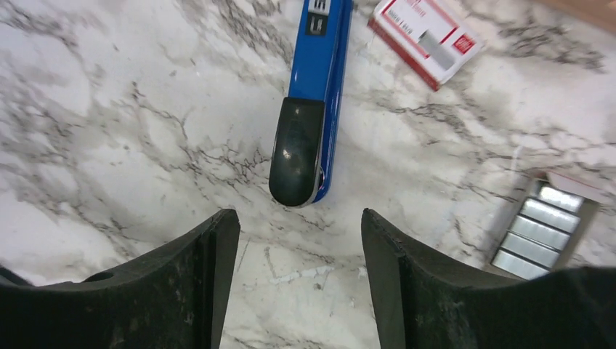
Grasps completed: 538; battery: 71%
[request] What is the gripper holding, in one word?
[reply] Nothing
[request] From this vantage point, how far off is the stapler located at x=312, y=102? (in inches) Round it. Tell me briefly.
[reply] 7in or so.
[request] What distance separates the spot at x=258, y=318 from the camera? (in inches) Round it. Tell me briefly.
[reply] About 10in.
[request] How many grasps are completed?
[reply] 538 grasps
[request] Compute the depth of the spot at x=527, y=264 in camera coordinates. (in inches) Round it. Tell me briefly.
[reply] I'd say 9in.
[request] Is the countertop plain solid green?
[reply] No, the surface is white marble with grey veins.
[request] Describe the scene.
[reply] A gripper with two black fingers is over a white marble-patterned surface with grey veins. A blue and black object that looks like a stapler lies ahead of the fingers, with a small red and white box near the top. A silver and dark sectioned object sits on the right.
